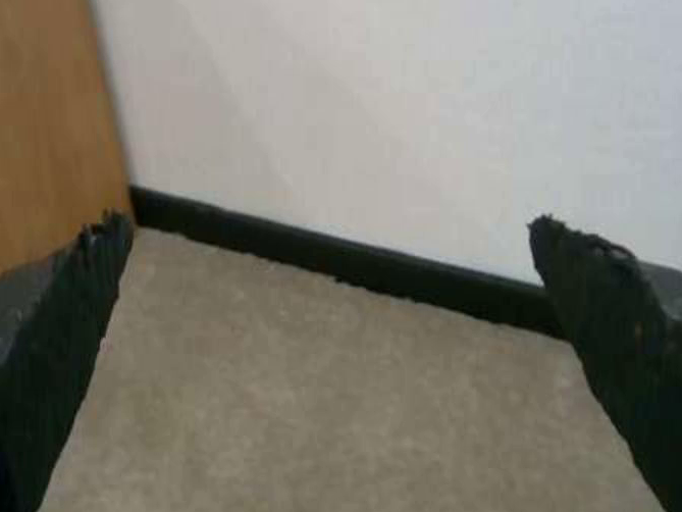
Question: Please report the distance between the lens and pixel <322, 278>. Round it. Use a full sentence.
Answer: Seen from the camera, pixel <322, 278> lies at a depth of 67 centimetres.

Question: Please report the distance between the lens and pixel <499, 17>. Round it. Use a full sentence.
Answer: Seen from the camera, pixel <499, 17> lies at a depth of 44 centimetres.

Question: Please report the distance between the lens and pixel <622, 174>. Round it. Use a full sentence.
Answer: Seen from the camera, pixel <622, 174> lies at a depth of 48 centimetres.

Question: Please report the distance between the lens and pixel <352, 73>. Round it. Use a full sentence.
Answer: Seen from the camera, pixel <352, 73> lies at a depth of 51 centimetres.

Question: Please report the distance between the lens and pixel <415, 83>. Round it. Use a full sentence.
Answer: Seen from the camera, pixel <415, 83> lies at a depth of 50 centimetres.

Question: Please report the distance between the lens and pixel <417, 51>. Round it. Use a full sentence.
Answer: Seen from the camera, pixel <417, 51> lies at a depth of 48 centimetres.

